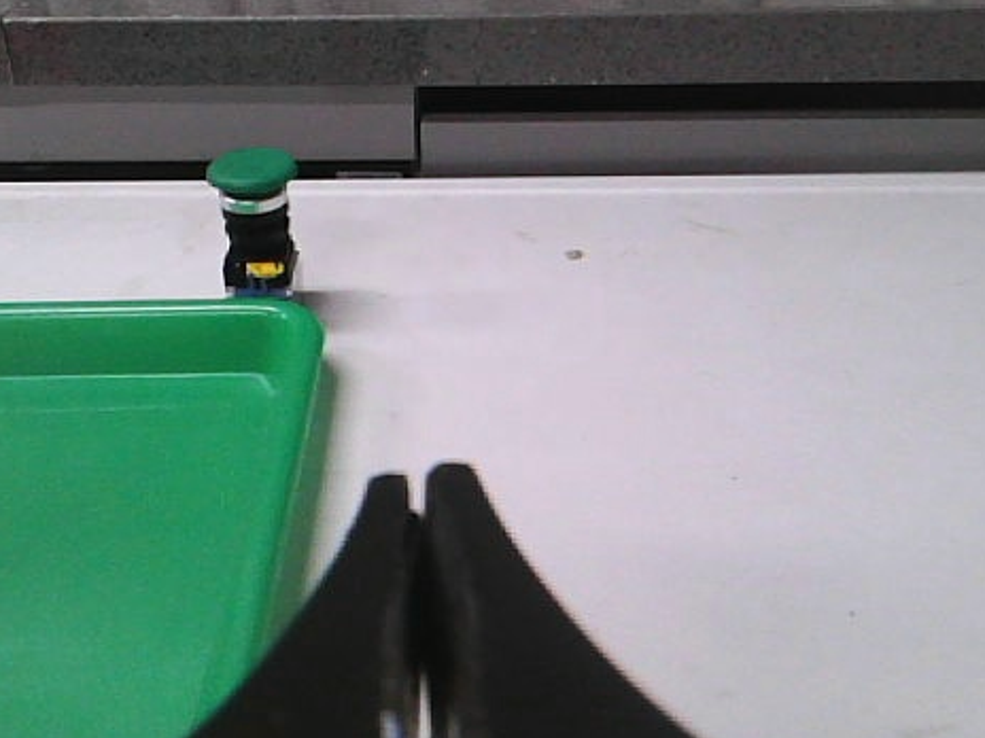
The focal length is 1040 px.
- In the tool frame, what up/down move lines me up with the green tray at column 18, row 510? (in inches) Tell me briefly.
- Move the gripper 5.6 in down.
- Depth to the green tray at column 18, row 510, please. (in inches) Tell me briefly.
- 14.7 in.
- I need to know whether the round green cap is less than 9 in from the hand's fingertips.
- No
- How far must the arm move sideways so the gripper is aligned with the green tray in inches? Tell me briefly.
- Roughly 5.7 in to the left.
